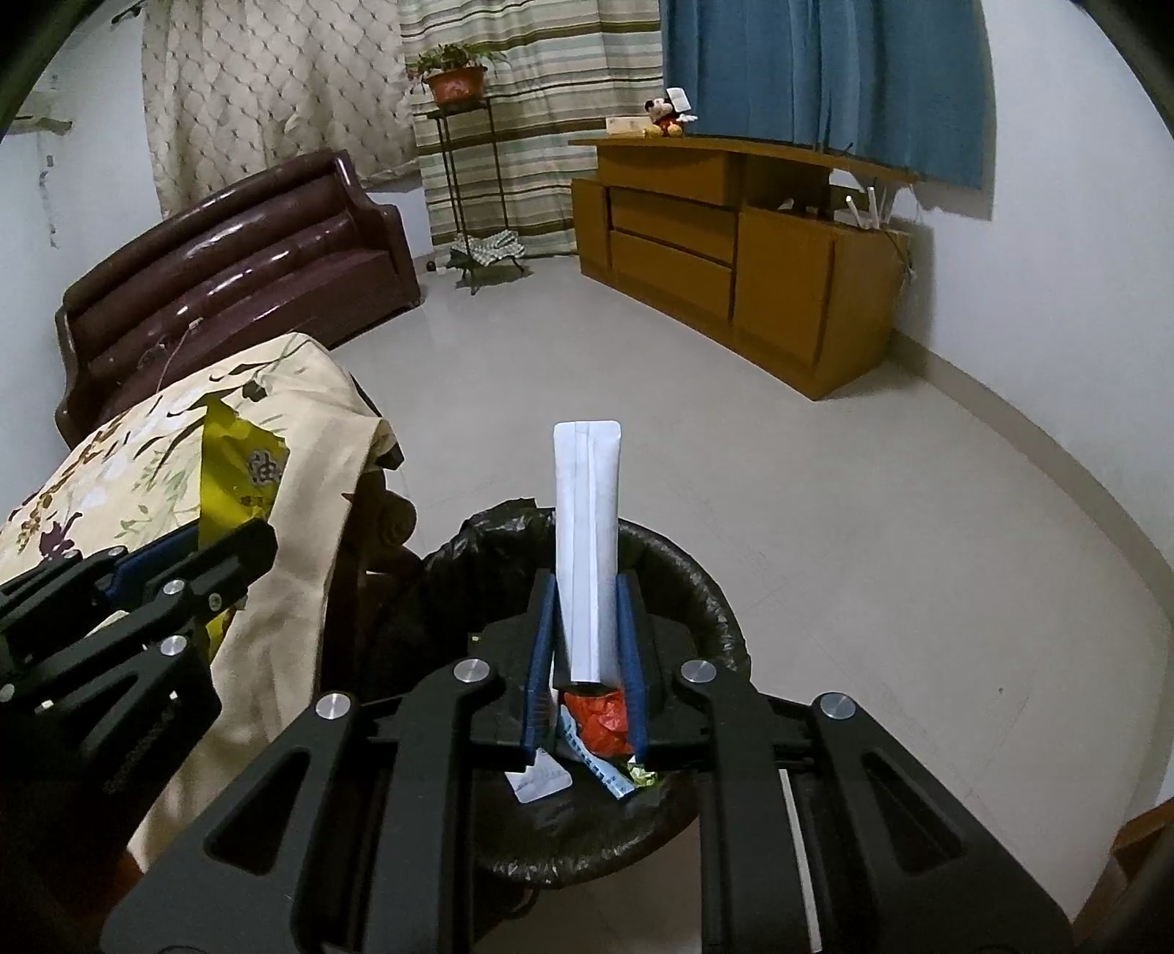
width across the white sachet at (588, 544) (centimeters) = 1.7
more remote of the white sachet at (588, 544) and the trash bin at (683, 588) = trash bin
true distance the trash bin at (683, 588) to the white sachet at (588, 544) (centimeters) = 16.3
